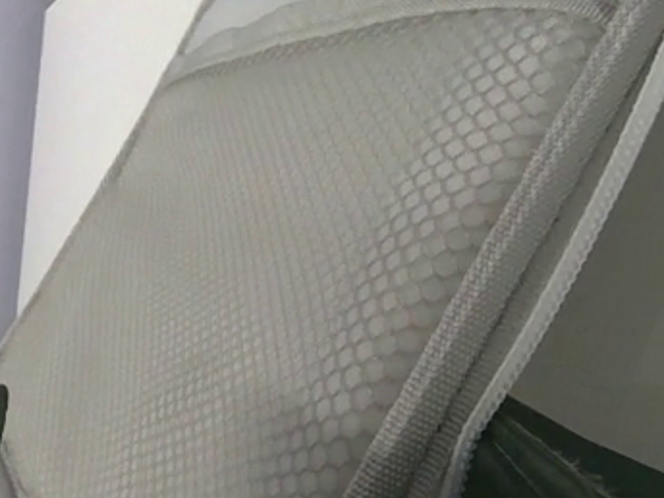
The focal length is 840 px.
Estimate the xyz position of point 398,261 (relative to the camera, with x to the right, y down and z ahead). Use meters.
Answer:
(0.010, 0.002, 0.137)

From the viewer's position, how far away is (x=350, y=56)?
0.640ft

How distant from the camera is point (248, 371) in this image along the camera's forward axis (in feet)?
0.513

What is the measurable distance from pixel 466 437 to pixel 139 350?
0.105 metres

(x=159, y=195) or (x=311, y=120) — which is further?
(x=159, y=195)

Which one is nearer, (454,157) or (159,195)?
(454,157)

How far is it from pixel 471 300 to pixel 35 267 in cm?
65.2

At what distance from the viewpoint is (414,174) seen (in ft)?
0.479

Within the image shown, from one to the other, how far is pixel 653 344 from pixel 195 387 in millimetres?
92

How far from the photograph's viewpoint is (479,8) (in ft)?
0.519

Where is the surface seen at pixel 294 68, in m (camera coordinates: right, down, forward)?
(-0.011, -0.047, 0.220)

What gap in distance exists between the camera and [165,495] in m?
0.159

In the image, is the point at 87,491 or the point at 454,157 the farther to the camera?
the point at 87,491

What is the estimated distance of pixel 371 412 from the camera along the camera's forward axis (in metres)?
0.124

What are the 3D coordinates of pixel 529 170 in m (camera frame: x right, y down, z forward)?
(0.028, -0.011, 0.125)

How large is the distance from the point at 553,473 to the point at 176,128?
20.6 cm

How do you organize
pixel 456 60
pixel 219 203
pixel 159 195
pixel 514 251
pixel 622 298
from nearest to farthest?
pixel 514 251 < pixel 456 60 < pixel 622 298 < pixel 219 203 < pixel 159 195

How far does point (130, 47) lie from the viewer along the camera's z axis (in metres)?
0.515

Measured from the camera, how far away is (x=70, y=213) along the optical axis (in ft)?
2.018

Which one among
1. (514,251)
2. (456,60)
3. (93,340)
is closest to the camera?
(514,251)

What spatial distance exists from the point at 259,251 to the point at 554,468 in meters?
0.093

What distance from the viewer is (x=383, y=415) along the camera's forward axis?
12.2cm

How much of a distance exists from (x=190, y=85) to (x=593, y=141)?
19.6 centimetres
